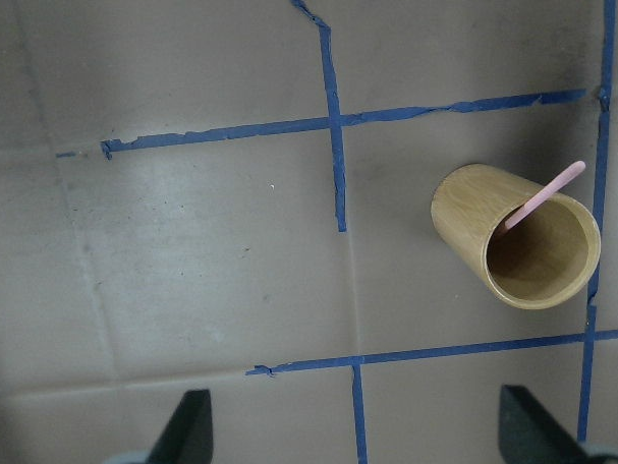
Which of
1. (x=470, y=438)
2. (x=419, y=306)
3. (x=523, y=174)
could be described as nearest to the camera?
(x=523, y=174)

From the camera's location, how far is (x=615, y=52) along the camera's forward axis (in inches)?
15.26

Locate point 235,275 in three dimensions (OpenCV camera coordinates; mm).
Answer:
(-70, 41, 452)

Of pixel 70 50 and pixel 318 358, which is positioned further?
pixel 318 358

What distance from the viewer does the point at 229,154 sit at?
16.46 inches

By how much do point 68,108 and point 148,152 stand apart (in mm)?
75

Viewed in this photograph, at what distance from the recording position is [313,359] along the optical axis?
478 millimetres

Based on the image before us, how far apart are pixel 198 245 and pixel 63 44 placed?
20.3cm

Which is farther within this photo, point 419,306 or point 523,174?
point 419,306

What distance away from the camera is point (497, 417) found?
0.50m

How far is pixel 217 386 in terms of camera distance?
1.605 feet

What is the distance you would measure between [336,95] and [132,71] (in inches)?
6.82

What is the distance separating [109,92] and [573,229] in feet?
1.26

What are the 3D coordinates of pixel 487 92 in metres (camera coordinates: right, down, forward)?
(0.153, -0.121, 0.399)

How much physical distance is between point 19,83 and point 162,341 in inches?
10.45

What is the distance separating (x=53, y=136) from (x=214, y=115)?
143 millimetres

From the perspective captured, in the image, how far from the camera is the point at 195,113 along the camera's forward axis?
1.339ft

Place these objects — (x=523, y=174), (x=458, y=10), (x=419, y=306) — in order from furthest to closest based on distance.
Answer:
(x=419, y=306), (x=523, y=174), (x=458, y=10)

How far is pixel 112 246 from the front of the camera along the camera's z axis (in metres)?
0.45

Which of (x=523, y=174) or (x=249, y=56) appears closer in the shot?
(x=249, y=56)

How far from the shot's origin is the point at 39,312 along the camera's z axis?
0.47 metres

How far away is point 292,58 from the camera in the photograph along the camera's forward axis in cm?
39.4

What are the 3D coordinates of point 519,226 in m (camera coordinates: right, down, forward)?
(0.185, -0.005, 0.408)
